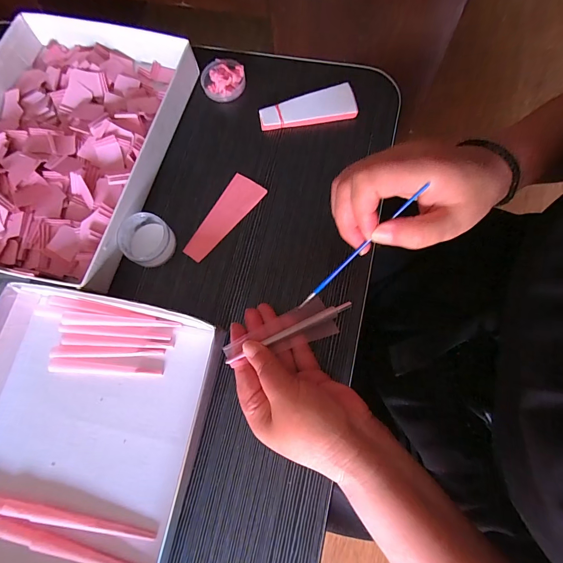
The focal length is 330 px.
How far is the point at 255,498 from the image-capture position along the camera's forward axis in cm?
29.4

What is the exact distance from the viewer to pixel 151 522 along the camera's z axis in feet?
0.96

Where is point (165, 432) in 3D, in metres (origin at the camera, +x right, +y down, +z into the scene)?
(-0.108, 0.139, 0.309)

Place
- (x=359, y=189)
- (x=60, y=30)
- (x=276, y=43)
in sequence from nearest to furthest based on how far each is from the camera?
1. (x=359, y=189)
2. (x=60, y=30)
3. (x=276, y=43)

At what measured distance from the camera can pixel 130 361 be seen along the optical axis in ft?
1.07

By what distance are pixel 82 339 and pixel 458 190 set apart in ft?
1.16

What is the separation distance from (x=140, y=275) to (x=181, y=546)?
24.9cm

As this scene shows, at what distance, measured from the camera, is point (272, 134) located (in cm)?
39.5

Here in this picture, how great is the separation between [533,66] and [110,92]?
1.27 m

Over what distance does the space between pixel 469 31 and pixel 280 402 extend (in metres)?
1.26

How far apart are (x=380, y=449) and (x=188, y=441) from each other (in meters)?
0.17

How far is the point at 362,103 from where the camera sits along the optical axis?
38.5 centimetres

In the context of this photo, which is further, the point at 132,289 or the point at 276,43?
the point at 276,43

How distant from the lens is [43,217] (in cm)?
34.8

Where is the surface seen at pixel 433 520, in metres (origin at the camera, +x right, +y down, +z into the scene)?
(0.099, 0.156, 0.218)

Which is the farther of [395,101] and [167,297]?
[395,101]

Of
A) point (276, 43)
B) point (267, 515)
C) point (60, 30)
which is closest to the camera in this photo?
point (267, 515)

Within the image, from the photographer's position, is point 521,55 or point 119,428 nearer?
point 119,428

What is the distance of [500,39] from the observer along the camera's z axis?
3.370ft

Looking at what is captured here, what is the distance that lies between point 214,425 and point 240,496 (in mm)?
64

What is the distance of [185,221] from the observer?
0.37 m

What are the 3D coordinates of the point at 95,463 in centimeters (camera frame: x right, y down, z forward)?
(-17.0, 16.7, 30.7)

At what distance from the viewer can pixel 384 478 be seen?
0.723ft
